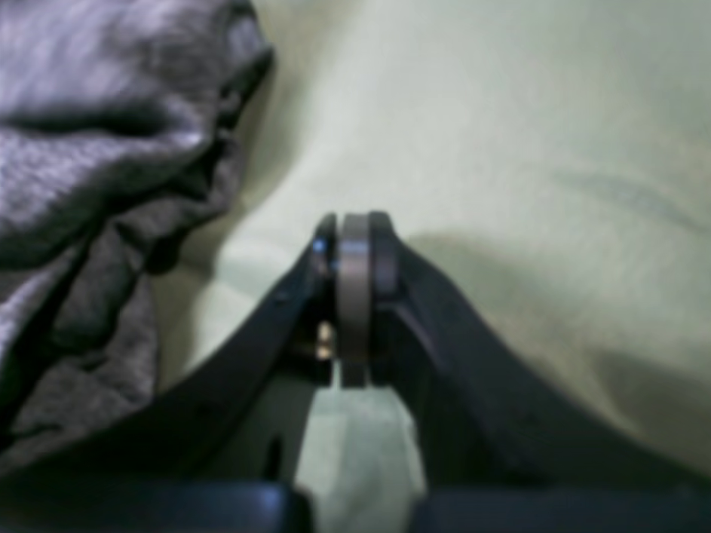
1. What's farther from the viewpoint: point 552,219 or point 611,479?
point 552,219
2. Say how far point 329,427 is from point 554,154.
111 millimetres
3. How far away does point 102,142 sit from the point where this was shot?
139 millimetres
